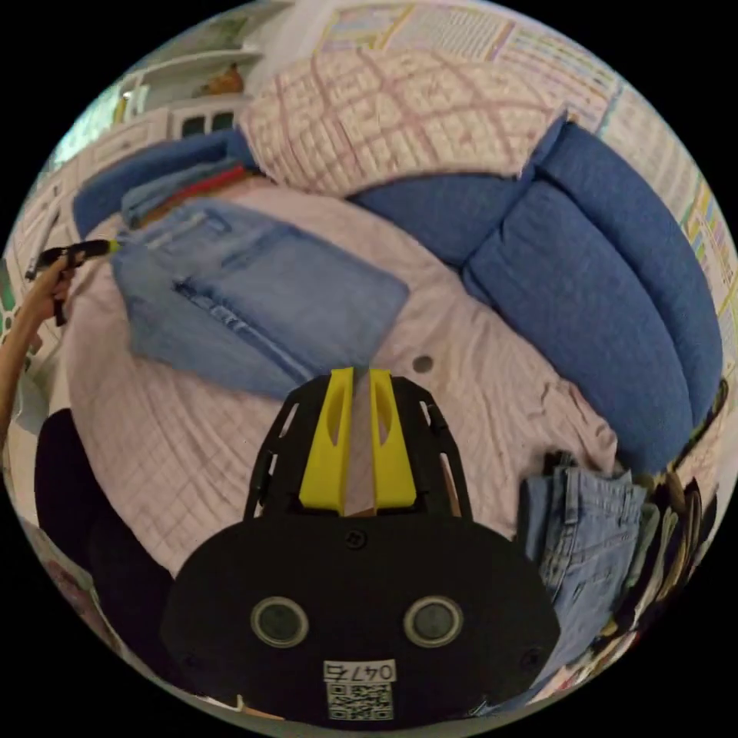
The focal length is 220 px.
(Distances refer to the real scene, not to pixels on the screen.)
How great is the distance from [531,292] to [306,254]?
18.61 inches

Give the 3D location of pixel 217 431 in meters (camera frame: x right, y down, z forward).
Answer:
(-0.173, 0.060, 0.202)

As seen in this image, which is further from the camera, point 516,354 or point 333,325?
point 516,354

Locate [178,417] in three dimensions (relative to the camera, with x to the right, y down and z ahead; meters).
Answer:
(-0.226, 0.046, 0.191)

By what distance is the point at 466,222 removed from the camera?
0.40 meters

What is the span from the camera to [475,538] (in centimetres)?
4.4

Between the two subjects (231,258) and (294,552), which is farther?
(231,258)

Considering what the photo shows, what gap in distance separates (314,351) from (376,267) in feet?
0.82

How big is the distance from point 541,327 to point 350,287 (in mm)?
420

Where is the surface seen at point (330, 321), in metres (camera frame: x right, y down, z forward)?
(-0.064, -0.083, 0.314)

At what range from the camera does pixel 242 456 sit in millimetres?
201

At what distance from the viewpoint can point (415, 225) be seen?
17.90 inches

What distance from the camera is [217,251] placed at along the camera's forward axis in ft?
1.04

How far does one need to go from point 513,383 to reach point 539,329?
15.5 centimetres

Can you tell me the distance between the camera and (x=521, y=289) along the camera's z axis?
1.261ft

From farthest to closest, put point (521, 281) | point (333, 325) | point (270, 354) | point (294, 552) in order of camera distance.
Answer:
point (521, 281)
point (333, 325)
point (270, 354)
point (294, 552)

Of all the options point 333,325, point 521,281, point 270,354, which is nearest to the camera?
point 270,354

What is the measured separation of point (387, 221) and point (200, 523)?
67.5 centimetres

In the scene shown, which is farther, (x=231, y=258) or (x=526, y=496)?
(x=231, y=258)

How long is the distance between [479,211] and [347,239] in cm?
31.2

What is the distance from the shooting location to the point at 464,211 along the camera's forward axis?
38.6cm

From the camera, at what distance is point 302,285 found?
33.3 cm

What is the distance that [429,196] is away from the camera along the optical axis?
387 mm
